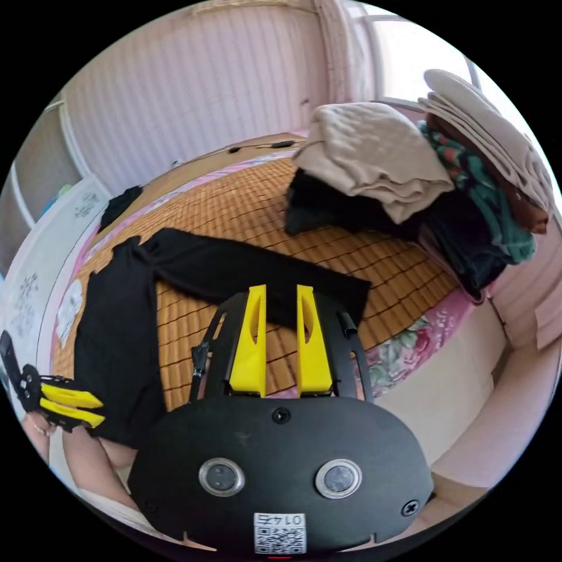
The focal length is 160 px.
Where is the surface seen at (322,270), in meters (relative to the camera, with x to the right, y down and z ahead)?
(0.080, -0.031, 0.303)

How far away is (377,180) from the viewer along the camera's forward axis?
0.824 feet

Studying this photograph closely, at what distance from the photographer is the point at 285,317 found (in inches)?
10.59

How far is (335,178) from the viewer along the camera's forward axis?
0.28 meters

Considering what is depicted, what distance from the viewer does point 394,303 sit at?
25.2cm

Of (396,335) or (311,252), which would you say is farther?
(311,252)

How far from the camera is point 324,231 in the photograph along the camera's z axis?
0.36m

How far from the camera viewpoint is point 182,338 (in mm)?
275

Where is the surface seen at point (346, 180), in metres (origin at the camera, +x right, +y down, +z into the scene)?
(0.134, -0.215, 0.272)

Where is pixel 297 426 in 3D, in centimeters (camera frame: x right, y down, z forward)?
(0.6, 4.4, 4.0)

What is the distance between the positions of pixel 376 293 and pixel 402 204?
193 mm

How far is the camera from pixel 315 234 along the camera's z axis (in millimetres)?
361

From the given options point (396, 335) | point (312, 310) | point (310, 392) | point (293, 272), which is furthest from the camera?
point (293, 272)

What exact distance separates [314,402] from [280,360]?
202 mm

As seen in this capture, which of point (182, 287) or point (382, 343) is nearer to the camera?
point (382, 343)

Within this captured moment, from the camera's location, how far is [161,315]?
30.9 cm

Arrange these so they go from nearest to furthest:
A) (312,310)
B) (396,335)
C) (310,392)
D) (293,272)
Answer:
(310,392) < (312,310) < (396,335) < (293,272)

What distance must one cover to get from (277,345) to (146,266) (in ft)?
1.45

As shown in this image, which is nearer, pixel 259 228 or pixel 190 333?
pixel 190 333

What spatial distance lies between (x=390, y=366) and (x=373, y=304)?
11.0cm

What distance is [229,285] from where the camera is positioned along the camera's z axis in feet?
1.03

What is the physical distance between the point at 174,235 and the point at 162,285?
0.588 feet

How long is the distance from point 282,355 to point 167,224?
629 millimetres
